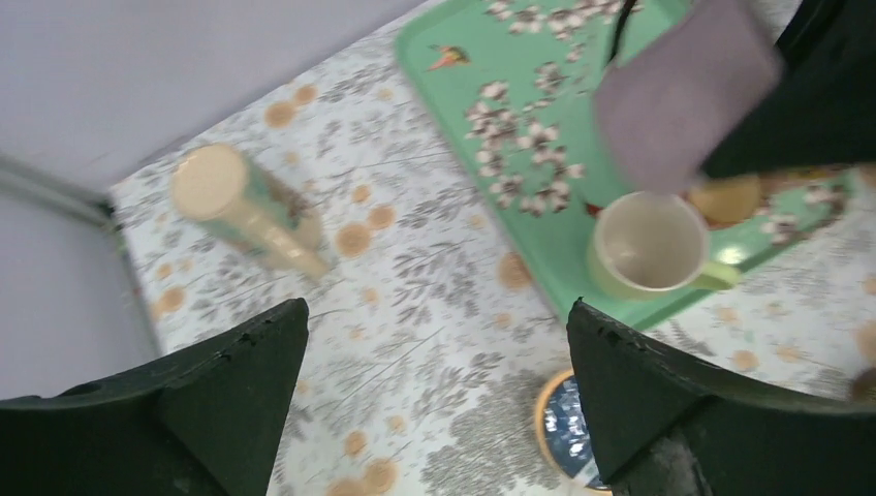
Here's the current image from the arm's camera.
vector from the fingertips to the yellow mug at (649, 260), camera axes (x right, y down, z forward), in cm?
[20.3, -1.1, 27.6]

